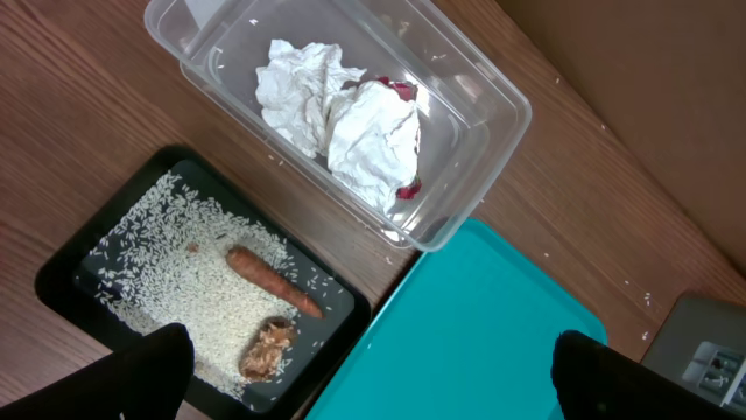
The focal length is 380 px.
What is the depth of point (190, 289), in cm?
39.1
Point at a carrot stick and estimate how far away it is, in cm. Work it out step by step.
Location: (247, 264)
Opposite edges: (229, 251), (318, 318)
Apparent span = √((318 − 229)² + (318 − 251)²) = 111 px
Physical span ≈ 12.0 cm
Distance = focal length × physical span ÷ apparent span = 380 × 12.0 ÷ 111 = 41.1 cm
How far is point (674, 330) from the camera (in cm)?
53.0
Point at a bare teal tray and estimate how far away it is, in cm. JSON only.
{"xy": [449, 361], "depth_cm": 46.8}
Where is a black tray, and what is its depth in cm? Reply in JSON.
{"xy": [65, 280], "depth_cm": 36.2}
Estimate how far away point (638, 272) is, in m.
0.543
